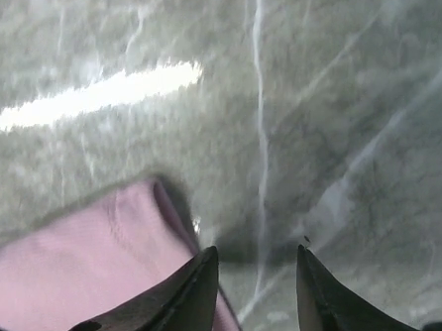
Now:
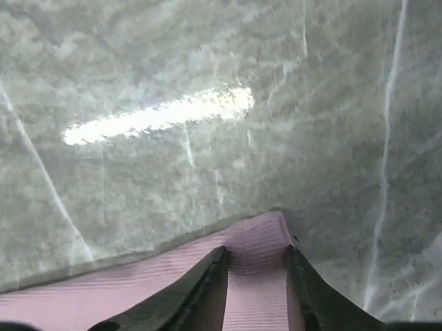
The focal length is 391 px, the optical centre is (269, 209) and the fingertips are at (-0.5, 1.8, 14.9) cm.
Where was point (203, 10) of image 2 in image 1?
out of view
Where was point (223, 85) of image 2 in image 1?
[73, 36]
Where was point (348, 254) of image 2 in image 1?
[234, 218]
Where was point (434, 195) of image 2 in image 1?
[316, 149]
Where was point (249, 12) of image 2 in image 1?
out of view
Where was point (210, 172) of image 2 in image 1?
[75, 138]
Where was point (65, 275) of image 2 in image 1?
out of view
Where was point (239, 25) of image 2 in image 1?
out of view
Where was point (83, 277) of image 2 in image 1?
out of view
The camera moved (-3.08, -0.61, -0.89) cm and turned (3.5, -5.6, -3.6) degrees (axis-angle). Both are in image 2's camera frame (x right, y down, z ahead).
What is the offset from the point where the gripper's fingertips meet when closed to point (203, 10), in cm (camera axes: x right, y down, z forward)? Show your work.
Same point in image 1: out of view, so can't triangulate
Depth ≈ 13.7 cm
Right of the camera = (x − centre x) × depth / focal length = (203 − 269) × 13.7 / 391 = -2.3 cm
Down from the camera = (y − centre y) × depth / focal length = (10 − 209) × 13.7 / 391 = -7.0 cm
From the fingertips = (right, down, depth) − fingertips = (-2.3, -7.0, 13.7) − (-0.5, 1.8, 14.9) = (-1.8, -8.8, -1.2) cm
Between the fingers? no
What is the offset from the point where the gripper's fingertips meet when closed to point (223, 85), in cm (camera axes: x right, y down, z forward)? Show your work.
Same point in image 1: (73, 36)
Lens distortion: small
Corrected for the turn = (73, 36) rotated by (-3.5, 5.6, 3.6) degrees = (132, 60)
Parallax in x = 132 − 223 = -91 px
Pixels from centre = 132 − 269 = -137 px
Depth = (focal length × move right − pixels from centre × move ahead) / parallax = (391 × (-3.08) − (-137) × (-0.89)) / (-91) = (-1204.28 − 121.93) / (-91) = -1326.21 / (-91) = 14.6 cm
Right of the camera = (x − centre x) × depth / focal length = (223 − 269) × 14.6 / 391 = -1.7 cm
Down from the camera = (y − centre y) × depth / focal length = (85 − 209) × 14.6 / 391 = -4.6 cm
From the fingertips = (right, down, depth) − fingertips = (-1.7, -4.6, 14.6) − (-0.5, 1.8, 14.9) = (-1.2, -6.4, -0.3) cm
Between the fingers? no
